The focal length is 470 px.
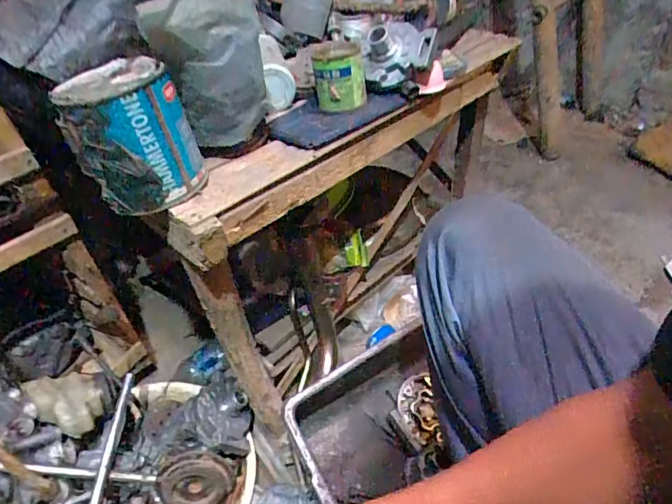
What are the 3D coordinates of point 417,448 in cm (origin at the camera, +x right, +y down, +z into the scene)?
(12.3, 29.9, 70.9)

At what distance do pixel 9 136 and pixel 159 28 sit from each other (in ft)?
0.927

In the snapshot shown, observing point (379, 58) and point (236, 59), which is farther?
point (379, 58)

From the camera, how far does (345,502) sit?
0.659m

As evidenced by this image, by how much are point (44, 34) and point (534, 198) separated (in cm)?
113.5

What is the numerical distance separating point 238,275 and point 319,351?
7.80 inches

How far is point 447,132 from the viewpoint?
868mm

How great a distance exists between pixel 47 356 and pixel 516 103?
153.9cm

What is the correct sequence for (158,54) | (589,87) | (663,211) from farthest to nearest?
1. (589,87)
2. (663,211)
3. (158,54)

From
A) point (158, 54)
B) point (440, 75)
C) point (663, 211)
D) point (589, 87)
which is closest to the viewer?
point (158, 54)

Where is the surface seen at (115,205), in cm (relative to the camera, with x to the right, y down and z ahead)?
(-23.1, -4.8, 48.7)

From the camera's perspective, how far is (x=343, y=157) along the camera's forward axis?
58.8cm

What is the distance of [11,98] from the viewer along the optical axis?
0.538 meters

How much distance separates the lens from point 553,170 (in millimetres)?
1322

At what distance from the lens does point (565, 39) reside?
1394mm

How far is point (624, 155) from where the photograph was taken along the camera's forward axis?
130.8 centimetres

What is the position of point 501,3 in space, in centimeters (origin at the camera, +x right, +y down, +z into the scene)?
(40.8, -61.3, 115.1)

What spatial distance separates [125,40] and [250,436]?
601mm

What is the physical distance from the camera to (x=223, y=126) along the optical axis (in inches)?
20.93

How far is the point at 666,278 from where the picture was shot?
98.0 cm

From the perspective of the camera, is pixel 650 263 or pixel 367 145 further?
pixel 650 263

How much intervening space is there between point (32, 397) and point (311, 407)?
444 millimetres
